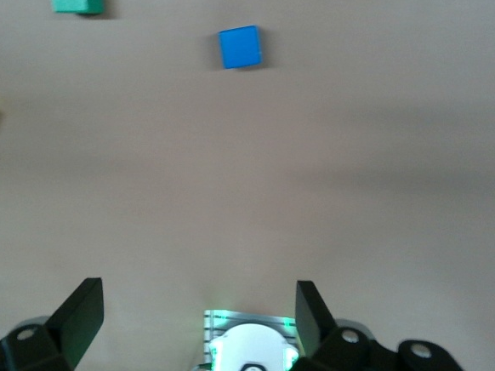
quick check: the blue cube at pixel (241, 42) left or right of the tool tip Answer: right
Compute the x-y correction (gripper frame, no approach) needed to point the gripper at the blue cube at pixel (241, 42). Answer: right: 3.5 centimetres / up: 19.3 centimetres
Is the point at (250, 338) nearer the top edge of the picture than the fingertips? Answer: no
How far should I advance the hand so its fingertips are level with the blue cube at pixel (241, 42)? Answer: 29.7 centimetres
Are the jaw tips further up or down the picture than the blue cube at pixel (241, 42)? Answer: down
